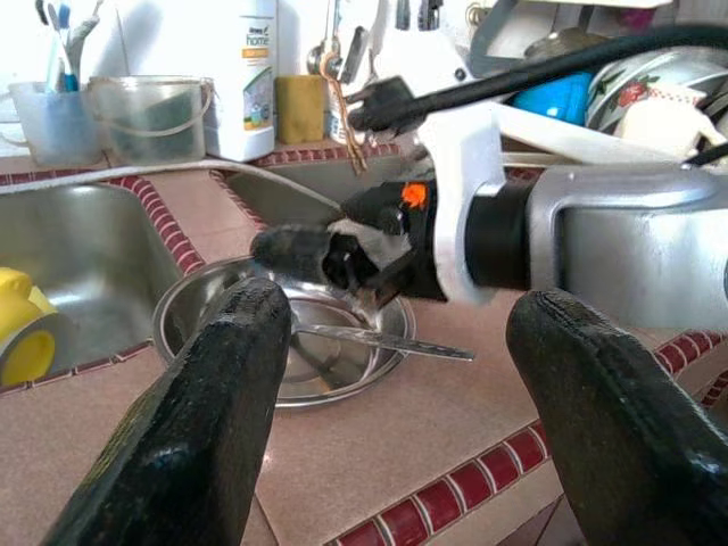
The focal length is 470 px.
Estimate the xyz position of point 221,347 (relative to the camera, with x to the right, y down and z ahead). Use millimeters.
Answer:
(-23, 12, 72)

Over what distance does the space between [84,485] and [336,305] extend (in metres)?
0.261

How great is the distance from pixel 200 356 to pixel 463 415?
201mm

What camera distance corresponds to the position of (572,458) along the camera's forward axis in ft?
0.252

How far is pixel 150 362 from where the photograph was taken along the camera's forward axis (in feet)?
0.847

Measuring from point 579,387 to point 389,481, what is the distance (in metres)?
0.155

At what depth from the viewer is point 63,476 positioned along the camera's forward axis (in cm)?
19.5

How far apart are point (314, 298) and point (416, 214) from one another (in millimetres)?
136

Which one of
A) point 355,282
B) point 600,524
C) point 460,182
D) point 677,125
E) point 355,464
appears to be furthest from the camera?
point 677,125

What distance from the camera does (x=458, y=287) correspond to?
0.206 m

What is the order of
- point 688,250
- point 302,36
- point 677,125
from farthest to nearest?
point 302,36
point 677,125
point 688,250

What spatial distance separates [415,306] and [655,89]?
450 millimetres

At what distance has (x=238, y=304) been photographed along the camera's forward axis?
0.087 meters

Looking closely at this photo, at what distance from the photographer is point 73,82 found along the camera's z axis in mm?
473

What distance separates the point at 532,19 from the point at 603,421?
868 millimetres

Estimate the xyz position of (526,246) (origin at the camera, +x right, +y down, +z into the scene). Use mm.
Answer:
(63, -9, 181)

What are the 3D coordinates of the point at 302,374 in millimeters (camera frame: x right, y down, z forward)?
(-37, 60, 260)

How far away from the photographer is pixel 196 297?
28.0 centimetres

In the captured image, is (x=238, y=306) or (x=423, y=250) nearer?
(x=238, y=306)

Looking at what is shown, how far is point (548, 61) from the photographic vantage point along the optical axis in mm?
160

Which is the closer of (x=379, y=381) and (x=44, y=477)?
(x=44, y=477)

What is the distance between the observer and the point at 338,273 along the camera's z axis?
23.8 centimetres

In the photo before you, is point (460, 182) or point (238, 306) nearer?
point (238, 306)
